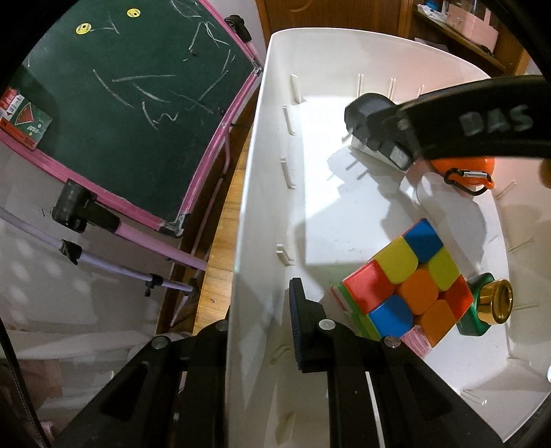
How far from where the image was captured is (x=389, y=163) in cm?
15.6

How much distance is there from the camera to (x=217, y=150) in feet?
1.298

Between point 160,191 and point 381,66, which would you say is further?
point 160,191

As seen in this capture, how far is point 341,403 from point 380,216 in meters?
0.134

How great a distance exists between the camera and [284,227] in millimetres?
137

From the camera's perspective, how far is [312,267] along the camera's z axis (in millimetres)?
142

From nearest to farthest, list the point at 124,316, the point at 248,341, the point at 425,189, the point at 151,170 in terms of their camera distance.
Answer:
the point at 248,341 → the point at 425,189 → the point at 151,170 → the point at 124,316

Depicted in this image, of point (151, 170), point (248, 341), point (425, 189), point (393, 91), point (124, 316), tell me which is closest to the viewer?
point (248, 341)

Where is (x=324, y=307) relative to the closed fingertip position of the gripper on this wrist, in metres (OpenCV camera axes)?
(0.032, 0.016, 0.001)

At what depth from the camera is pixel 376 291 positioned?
8.0cm

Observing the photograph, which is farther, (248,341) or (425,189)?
(425,189)

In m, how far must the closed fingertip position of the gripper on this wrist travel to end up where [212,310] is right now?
0.054

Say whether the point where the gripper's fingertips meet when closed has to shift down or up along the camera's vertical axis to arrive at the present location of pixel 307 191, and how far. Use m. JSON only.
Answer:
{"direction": "up", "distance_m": 0.066}

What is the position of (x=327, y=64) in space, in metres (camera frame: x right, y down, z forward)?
(0.051, -0.165, 0.157)

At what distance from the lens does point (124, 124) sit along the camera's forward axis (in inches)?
8.92

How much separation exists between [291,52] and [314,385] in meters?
0.272

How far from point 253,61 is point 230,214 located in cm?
53.1

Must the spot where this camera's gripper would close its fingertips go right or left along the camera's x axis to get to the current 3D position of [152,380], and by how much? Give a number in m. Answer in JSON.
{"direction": "left", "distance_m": 0.041}

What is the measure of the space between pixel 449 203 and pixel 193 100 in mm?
420

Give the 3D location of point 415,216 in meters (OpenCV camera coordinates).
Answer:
(0.112, -0.012, 0.142)

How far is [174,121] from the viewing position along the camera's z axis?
30.2 cm

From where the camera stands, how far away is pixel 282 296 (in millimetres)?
128

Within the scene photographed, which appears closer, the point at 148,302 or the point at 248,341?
the point at 248,341

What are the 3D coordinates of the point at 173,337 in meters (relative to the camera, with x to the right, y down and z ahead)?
(-0.357, 0.369, 0.603)

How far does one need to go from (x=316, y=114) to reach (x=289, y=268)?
158 millimetres

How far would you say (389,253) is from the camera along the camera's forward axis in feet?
0.278

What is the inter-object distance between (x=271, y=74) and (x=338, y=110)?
0.112m
